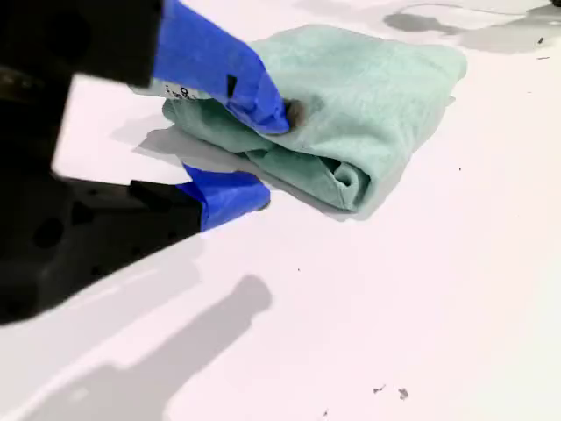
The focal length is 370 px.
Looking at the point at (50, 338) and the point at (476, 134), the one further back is the point at (476, 134).
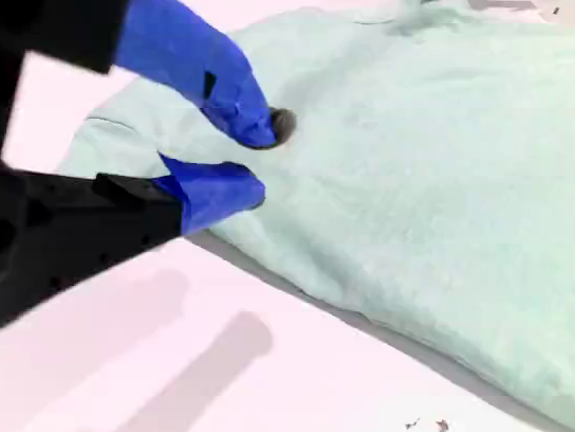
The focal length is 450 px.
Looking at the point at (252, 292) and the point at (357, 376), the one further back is the point at (252, 292).
